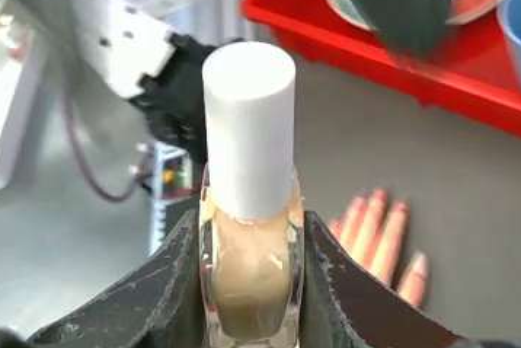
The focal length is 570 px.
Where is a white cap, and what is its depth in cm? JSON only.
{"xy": [249, 76], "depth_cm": 9.1}
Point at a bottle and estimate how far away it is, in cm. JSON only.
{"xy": [249, 198], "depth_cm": 10.4}
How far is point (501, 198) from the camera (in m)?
0.469
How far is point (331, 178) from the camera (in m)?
0.544
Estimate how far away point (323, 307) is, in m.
0.091
